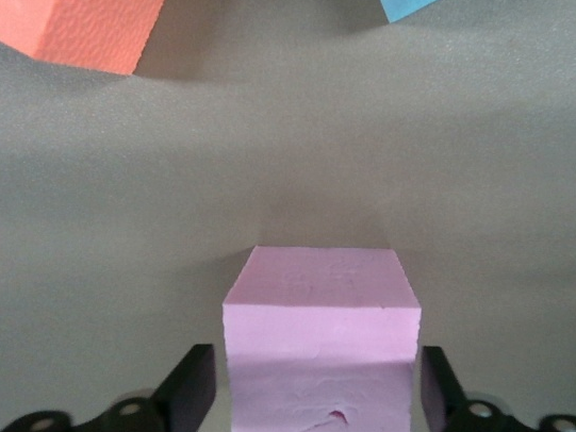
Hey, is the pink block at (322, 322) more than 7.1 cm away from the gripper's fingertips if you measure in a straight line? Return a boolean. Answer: false
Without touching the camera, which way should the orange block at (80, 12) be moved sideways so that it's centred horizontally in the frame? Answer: right
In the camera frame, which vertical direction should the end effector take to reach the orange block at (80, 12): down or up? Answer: up
